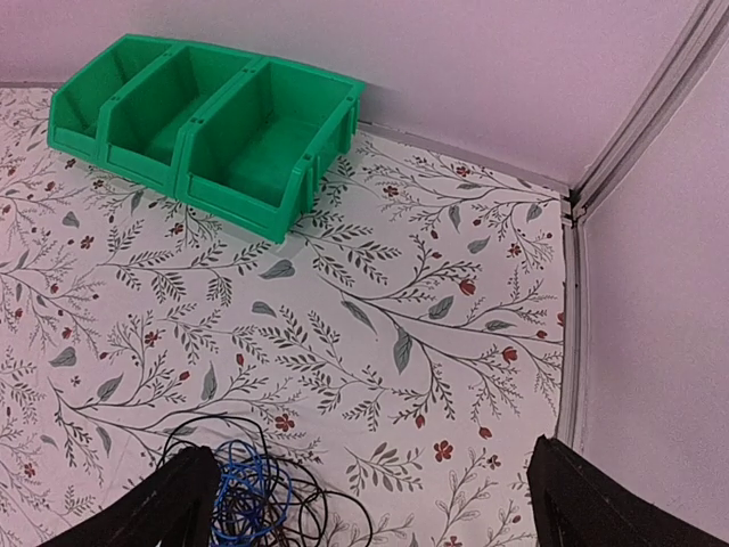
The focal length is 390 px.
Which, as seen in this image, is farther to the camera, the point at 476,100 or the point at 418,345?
the point at 476,100

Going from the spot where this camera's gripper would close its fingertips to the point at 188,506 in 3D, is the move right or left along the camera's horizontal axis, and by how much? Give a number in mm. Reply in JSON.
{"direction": "left", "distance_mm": 46}

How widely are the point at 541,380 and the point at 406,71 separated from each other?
0.35 metres

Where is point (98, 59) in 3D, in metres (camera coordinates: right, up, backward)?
(-0.347, 0.274, -0.369)

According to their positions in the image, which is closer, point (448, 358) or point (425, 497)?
point (425, 497)

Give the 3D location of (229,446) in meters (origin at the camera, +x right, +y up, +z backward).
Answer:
(-0.106, -0.136, -0.268)

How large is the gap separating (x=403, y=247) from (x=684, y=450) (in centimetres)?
30.2

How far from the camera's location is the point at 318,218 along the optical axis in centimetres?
37.4

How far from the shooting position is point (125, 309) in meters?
0.31

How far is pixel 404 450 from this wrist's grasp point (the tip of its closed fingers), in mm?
210

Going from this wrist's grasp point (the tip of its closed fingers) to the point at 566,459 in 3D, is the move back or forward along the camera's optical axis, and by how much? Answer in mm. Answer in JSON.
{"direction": "back", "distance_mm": 17}

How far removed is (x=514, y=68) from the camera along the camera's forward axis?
34.7 cm

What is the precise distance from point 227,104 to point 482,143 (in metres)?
0.30

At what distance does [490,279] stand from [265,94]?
1.023 feet

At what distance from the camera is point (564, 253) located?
15.52 inches

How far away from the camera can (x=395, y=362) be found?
31.5 centimetres

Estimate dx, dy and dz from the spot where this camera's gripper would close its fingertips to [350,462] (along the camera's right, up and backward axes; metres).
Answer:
(-0.013, -0.094, -0.180)

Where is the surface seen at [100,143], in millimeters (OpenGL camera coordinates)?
(-284, 137, -334)

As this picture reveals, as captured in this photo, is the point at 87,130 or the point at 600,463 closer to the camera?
the point at 600,463

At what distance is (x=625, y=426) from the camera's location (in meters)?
0.27

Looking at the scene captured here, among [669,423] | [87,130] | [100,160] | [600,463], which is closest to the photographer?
[669,423]

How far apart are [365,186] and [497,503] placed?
0.33 meters

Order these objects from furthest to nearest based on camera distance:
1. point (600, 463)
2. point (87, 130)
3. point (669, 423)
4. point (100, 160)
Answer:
point (87, 130), point (100, 160), point (600, 463), point (669, 423)

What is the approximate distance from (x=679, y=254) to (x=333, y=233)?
12.68 inches

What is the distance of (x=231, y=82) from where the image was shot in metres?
0.35

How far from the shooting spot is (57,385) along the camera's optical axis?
266 mm

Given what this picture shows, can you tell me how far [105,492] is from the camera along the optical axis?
0.23 m
